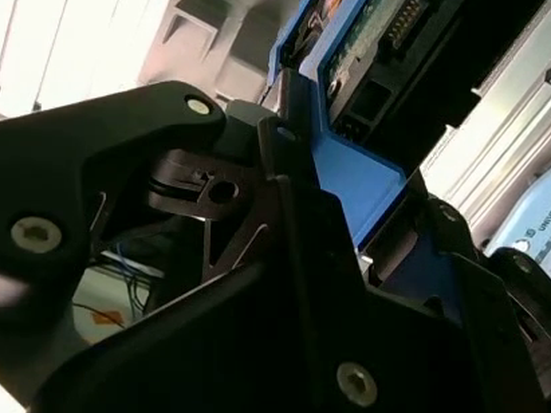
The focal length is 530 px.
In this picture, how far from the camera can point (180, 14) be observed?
1.319ft

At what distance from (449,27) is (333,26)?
0.054 metres

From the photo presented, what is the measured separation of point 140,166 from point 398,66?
64mm

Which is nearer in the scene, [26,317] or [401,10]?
[26,317]

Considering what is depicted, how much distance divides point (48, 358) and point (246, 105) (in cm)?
7.9

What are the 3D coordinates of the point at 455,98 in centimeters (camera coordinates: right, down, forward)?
(4.3, -2.6, 12.4)

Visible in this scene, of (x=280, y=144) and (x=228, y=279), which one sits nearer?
(x=228, y=279)

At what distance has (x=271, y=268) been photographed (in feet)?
0.286

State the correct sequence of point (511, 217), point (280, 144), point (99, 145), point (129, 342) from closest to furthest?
point (129, 342), point (99, 145), point (280, 144), point (511, 217)

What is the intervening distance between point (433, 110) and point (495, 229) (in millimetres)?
467

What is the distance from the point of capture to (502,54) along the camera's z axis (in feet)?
0.383

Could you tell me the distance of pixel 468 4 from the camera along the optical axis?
11.2 cm

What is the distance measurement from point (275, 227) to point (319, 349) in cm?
2.7

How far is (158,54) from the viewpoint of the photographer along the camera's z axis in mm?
458

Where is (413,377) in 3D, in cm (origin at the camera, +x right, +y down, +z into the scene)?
(2.0, 2.5, 7.8)

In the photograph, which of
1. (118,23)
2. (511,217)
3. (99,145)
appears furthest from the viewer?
(511,217)

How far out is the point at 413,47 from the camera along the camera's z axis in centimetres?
12.0

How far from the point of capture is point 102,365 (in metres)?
0.062

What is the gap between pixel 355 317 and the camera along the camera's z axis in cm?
7.7

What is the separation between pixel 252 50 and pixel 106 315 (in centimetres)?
143.1

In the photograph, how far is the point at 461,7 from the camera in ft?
0.370

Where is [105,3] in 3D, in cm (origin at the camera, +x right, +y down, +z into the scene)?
(-14.5, -17.3, 44.4)
